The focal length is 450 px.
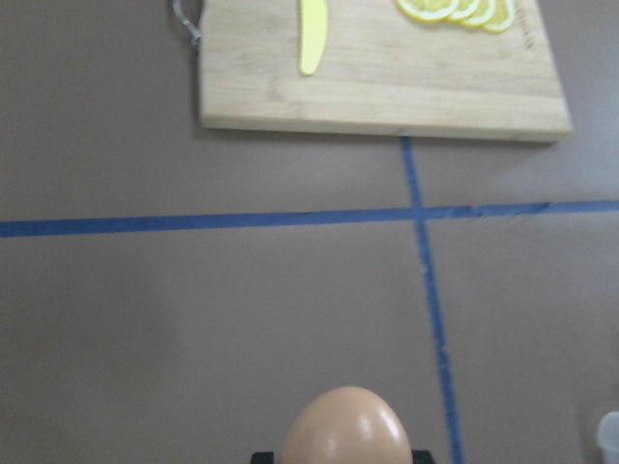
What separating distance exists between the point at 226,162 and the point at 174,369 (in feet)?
0.473

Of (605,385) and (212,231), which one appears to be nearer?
(212,231)

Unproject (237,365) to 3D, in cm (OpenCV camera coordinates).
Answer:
(-4.6, 8.3, 28.5)

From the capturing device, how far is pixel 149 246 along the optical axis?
0.954 feet

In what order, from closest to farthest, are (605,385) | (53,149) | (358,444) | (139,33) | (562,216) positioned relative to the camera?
(358,444) < (53,149) < (139,33) < (605,385) < (562,216)

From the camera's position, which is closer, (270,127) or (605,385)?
(270,127)

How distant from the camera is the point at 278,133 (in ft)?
1.119

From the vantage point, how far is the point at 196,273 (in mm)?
294

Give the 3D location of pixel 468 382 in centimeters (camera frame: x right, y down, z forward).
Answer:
(11.5, 10.7, 32.6)

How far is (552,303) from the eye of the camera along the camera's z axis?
14.52 inches

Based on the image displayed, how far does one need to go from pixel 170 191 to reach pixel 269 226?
0.071 meters

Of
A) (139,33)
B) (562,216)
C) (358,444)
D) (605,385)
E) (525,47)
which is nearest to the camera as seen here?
(358,444)

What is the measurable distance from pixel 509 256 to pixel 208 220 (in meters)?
0.243

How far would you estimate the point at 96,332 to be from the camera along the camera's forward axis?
26.8 cm

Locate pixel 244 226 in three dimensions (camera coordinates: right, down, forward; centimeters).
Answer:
(-4.6, -0.6, 31.3)

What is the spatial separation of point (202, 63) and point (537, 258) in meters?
0.309

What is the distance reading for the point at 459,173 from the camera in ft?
1.248

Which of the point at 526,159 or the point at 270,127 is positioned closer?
the point at 270,127

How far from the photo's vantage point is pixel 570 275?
38.2 centimetres

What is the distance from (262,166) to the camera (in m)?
0.330

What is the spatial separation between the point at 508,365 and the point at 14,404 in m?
0.326

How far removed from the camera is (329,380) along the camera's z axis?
29.8cm

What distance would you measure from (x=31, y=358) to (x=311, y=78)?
26.6 centimetres
